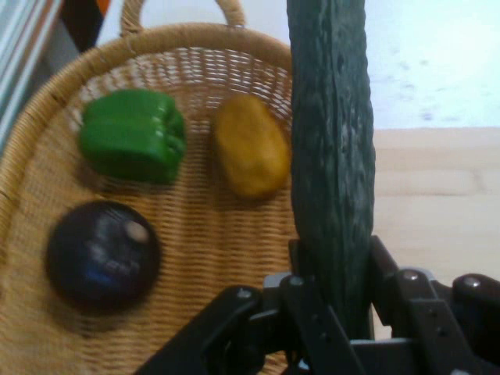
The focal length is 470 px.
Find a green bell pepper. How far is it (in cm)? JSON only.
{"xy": [132, 135], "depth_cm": 36.9}
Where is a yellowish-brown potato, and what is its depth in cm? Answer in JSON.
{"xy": [251, 145], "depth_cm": 36.9}
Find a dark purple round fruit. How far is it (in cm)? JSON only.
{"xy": [102, 255], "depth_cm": 31.3}
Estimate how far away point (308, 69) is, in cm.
15.4
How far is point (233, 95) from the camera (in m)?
0.434
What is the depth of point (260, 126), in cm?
37.5
